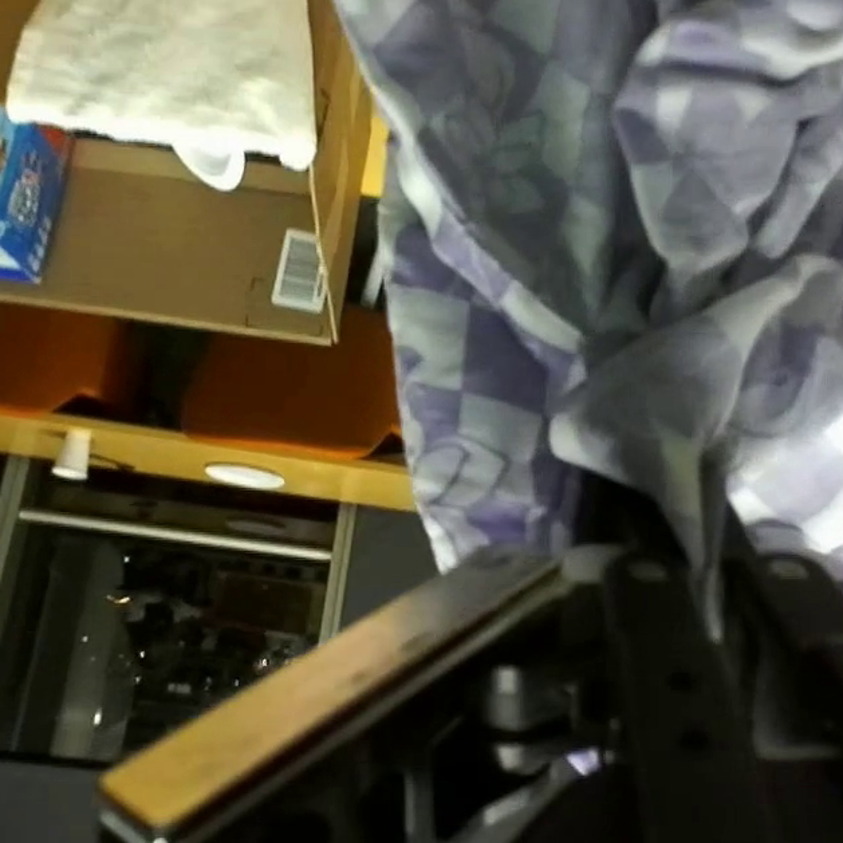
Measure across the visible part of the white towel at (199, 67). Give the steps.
True size ≈ 18.7 cm
Endpoints: (12, 67), (311, 67)
Size in pixels = 311 - 12 = 299 px
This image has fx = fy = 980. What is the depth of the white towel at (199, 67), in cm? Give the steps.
Depth = focal length * true size / size in pixels = 980 * 18.7 / 299 = 61.3 cm
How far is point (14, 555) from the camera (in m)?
2.787
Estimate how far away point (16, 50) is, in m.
0.634
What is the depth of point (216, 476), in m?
2.757
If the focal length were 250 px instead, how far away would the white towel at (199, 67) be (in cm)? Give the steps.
Depth = focal length * true size / size in pixels = 250 * 18.7 / 299 = 15.6 cm
